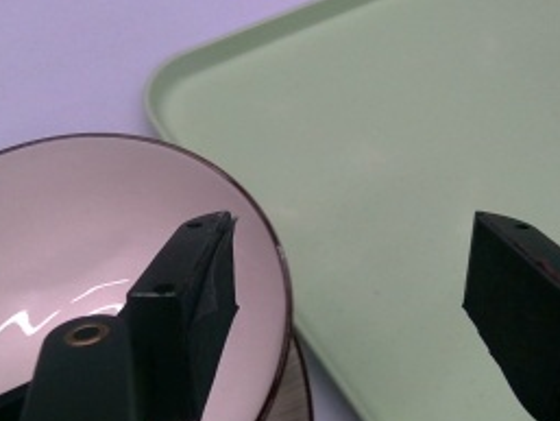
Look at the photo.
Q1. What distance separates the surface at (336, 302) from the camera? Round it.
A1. 0.20 meters

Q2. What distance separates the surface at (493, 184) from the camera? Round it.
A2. 0.23 meters

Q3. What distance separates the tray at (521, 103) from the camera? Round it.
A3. 0.27 meters

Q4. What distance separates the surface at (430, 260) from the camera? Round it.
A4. 0.21 meters

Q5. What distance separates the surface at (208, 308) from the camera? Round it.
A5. 0.08 meters

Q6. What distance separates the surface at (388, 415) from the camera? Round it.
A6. 0.18 meters

